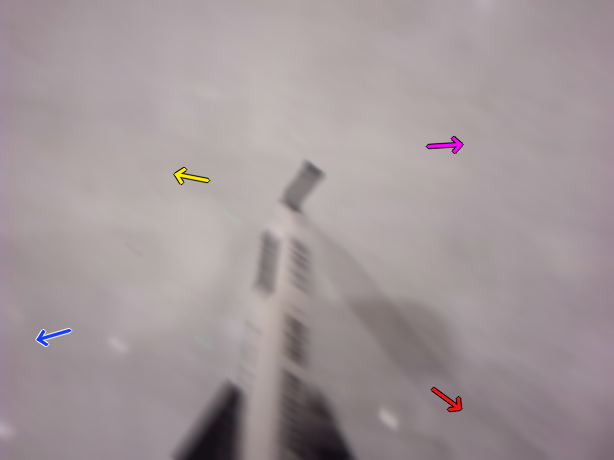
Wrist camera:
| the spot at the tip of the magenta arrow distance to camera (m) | 0.147 |
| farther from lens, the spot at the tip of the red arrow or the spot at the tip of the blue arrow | spot at the tip of the blue arrow |
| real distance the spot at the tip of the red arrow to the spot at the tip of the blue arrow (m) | 0.203 |
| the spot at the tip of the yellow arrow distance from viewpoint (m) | 0.179 |
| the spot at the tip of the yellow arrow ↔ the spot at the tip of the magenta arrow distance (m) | 0.110 |
